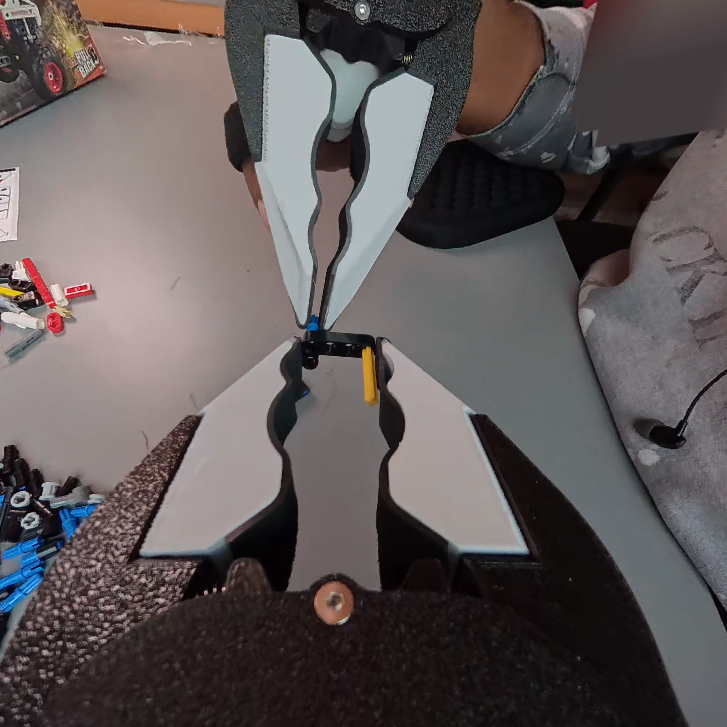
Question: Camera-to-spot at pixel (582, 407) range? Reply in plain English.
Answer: From where the picture was taken, the spot at pixel (582, 407) is about 0.233 m away.

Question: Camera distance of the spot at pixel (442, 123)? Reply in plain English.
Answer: Measured from the camera, the spot at pixel (442, 123) is 0.143 m away.

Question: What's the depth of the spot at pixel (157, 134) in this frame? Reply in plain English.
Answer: The spot at pixel (157, 134) is at a depth of 0.363 m.

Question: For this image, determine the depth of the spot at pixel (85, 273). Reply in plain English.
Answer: The z-distance from the camera to the spot at pixel (85, 273) is 0.252 m.

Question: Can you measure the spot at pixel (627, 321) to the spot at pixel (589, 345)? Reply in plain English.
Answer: The vector from the spot at pixel (627, 321) to the spot at pixel (589, 345) has a length of 0.026 m.

